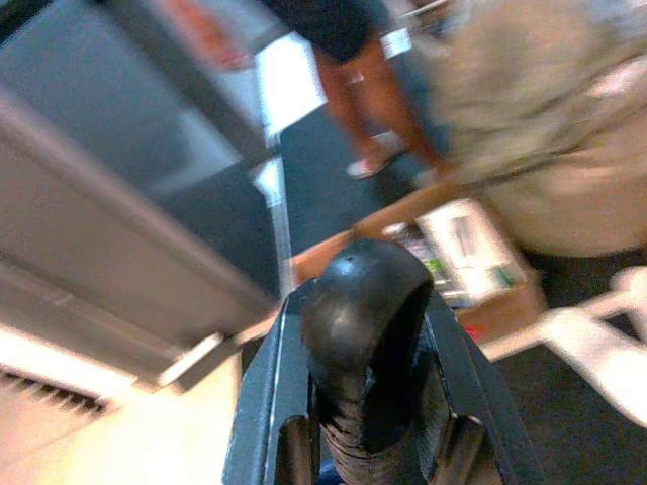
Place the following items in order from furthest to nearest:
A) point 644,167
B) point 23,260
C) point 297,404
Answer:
1. point 23,260
2. point 644,167
3. point 297,404

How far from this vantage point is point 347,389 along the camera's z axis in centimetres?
6.6

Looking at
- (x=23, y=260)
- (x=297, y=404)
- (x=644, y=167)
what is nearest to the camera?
(x=297, y=404)

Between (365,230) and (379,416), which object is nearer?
(379,416)

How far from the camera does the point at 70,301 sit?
3.365 ft

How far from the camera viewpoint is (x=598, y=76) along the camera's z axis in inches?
23.66

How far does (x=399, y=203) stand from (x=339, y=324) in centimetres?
91.6

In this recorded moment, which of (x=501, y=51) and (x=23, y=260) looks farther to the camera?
(x=23, y=260)

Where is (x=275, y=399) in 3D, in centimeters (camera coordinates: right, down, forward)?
(-0.8, 2.6, 6.7)

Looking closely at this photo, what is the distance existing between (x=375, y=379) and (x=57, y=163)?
0.901 metres

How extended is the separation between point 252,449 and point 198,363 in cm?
125.8

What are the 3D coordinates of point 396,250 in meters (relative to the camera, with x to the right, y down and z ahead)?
(0.012, 0.002, 0.068)

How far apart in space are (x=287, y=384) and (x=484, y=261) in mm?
861

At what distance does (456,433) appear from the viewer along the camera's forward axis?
6.6 cm

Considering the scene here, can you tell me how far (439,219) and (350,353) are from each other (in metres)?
0.890

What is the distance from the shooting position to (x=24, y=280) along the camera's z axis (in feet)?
3.113

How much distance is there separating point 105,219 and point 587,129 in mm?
917

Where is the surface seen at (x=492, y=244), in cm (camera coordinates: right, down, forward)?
(35.6, 1.3, 85.4)

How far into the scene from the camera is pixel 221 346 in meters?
1.216

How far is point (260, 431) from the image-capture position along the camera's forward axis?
0.064m

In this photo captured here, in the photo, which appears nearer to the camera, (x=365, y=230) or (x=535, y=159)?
(x=535, y=159)

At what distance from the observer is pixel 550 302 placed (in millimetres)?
835

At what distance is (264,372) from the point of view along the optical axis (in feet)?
0.237
